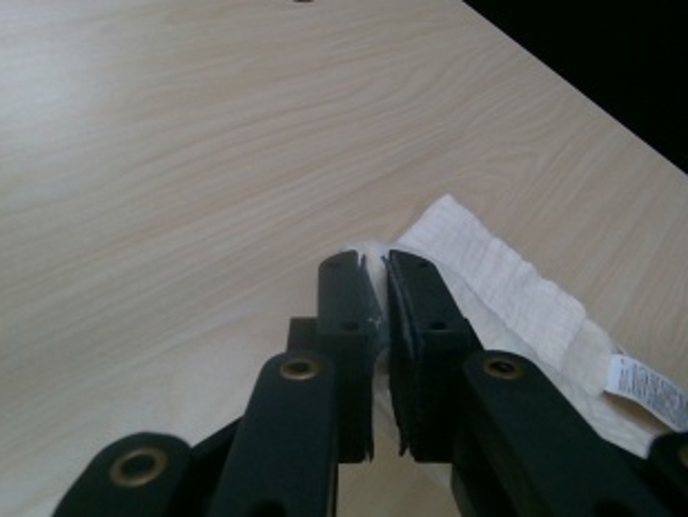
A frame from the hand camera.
Relative to the camera, the point at column 181, row 333 sits at a depth of 22 cm.
Seen from the camera, the point at column 606, row 43 lies at a depth of 63 cm.
The camera sees the point at column 70, row 466 at a depth of 18 cm.
The camera sees the point at column 103, row 397 at a depth of 19 cm.
Judging by eye, the point at column 25, row 400 is 18 cm from the camera.
The point at column 597, row 67 sits 65 cm from the camera.
The estimated depth of the point at column 335, row 208 from the camera is 31 cm.
